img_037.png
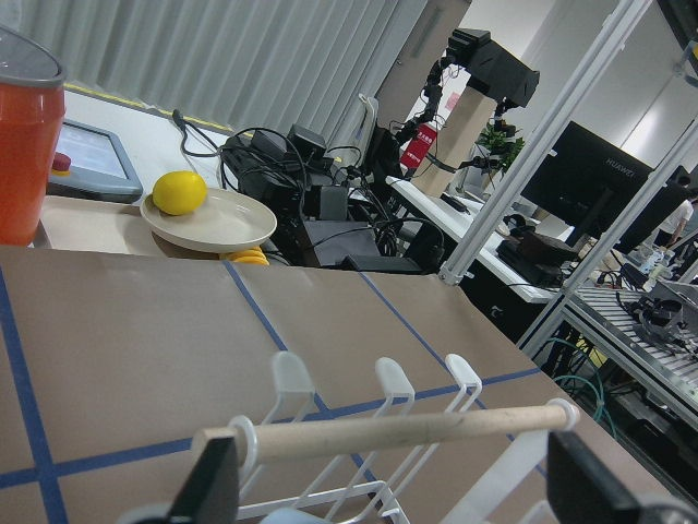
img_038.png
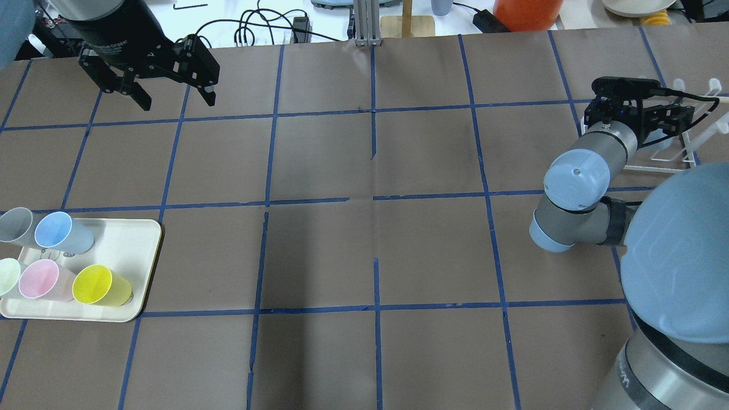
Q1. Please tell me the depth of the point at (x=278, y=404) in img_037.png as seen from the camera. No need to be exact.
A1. About 233 millimetres

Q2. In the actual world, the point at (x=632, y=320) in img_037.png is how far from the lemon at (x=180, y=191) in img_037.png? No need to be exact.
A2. About 1283 millimetres

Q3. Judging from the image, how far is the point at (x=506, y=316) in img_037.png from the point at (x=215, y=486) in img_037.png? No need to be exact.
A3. About 1489 millimetres

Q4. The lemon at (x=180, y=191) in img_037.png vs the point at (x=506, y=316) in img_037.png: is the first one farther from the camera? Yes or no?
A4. No

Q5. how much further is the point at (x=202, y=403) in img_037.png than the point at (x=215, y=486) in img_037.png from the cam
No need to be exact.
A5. About 292 millimetres

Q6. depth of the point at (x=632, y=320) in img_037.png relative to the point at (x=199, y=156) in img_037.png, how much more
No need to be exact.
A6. About 385 millimetres

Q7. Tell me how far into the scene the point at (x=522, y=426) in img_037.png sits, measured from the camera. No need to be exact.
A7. About 282 millimetres

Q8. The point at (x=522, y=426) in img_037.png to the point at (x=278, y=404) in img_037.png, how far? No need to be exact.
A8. About 140 millimetres

